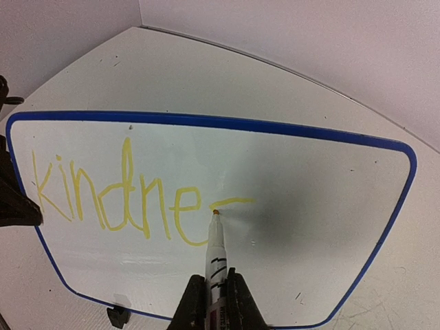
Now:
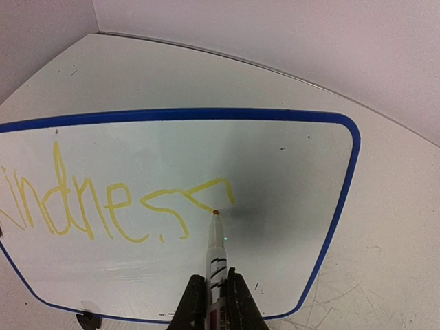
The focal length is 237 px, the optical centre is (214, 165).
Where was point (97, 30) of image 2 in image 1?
[141, 24]
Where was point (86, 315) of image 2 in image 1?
[117, 310]
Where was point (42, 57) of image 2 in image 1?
[84, 45]
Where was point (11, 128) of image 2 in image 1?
[75, 117]
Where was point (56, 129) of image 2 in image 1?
[130, 125]
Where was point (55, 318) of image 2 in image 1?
[80, 308]
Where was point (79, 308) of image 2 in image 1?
[110, 301]
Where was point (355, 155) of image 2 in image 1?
[408, 181]
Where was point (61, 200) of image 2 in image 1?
[122, 197]
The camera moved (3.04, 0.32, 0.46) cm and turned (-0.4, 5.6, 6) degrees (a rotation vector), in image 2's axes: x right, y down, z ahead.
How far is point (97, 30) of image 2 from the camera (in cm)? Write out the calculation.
Match in image 1: (141, 24)
Lens distortion: too large to triangulate
Depth ≈ 64.8 cm
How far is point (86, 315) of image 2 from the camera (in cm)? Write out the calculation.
Match in image 1: (117, 310)
Lens distortion: too large to triangulate
Depth ≈ 20.0 cm
